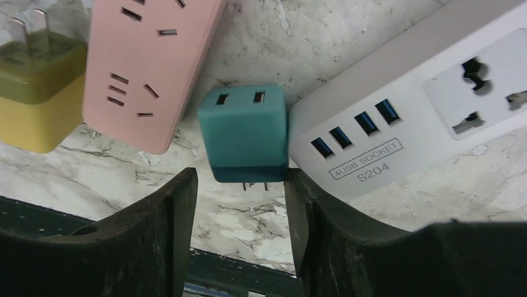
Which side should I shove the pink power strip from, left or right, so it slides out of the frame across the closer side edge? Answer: right
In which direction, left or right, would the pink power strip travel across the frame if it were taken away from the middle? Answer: left
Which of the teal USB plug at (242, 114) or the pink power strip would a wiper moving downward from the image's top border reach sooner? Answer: the pink power strip
